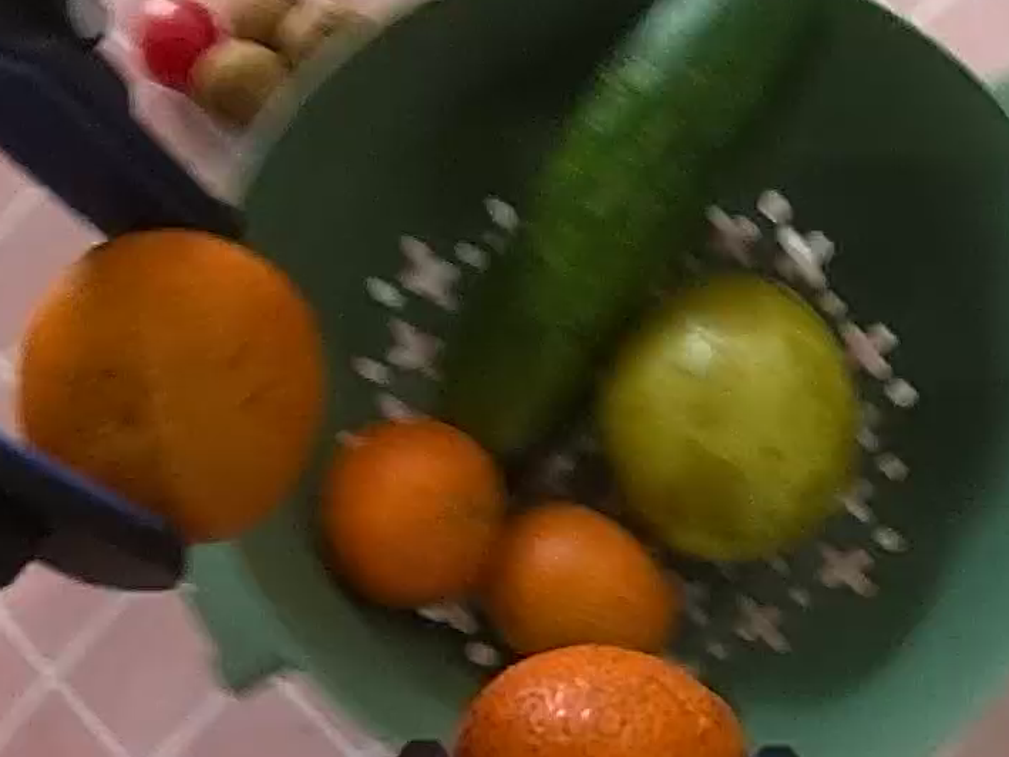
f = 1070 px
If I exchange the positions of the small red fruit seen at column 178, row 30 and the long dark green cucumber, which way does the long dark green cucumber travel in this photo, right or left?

left

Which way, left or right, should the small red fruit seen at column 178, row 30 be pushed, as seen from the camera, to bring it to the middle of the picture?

right

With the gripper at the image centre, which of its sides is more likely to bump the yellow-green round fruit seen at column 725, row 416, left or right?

right

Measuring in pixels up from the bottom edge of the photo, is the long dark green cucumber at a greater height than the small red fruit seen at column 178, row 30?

no

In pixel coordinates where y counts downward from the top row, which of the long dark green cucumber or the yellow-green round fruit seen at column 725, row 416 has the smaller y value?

the long dark green cucumber

